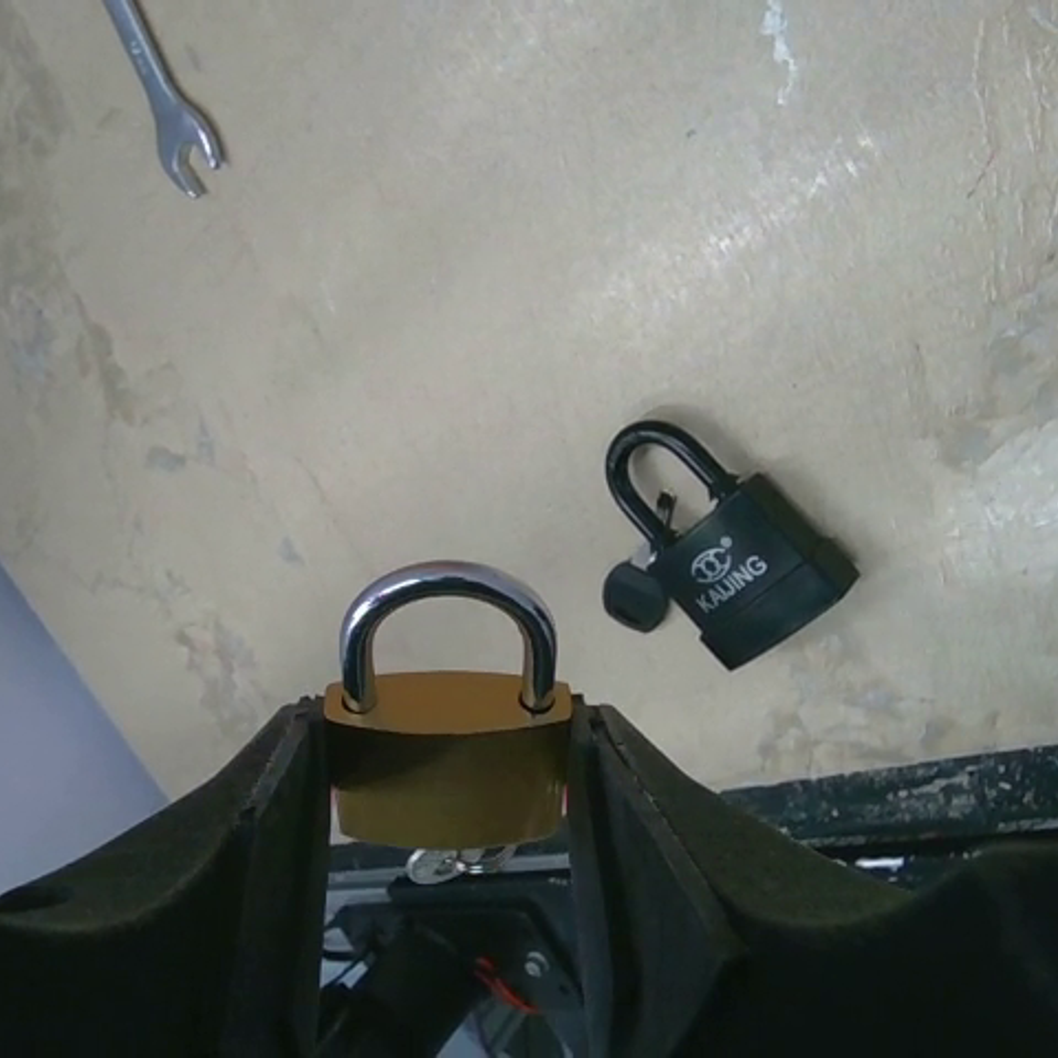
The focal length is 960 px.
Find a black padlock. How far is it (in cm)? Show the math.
Location: (750, 571)
Edge pixels: (641, 421), (797, 629)
Size in the image = sqrt((797 - 641)^2 + (629 - 421)^2) = 260 px
Real size: about 8.6 cm
Depth = focal length * real size / size in the image = 960 * 8.6 / 260 = 31.8 cm
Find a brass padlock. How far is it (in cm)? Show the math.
Location: (446, 739)
Edge pixels: (325, 705), (571, 705)
Size in the image = 571 - 325 = 246 px
Real size: about 3.8 cm
Depth = focal length * real size / size in the image = 960 * 3.8 / 246 = 14.8 cm
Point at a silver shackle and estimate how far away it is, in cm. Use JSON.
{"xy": [433, 578], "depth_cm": 14.2}
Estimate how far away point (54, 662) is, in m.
0.768
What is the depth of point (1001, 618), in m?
0.296
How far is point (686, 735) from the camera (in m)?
0.398
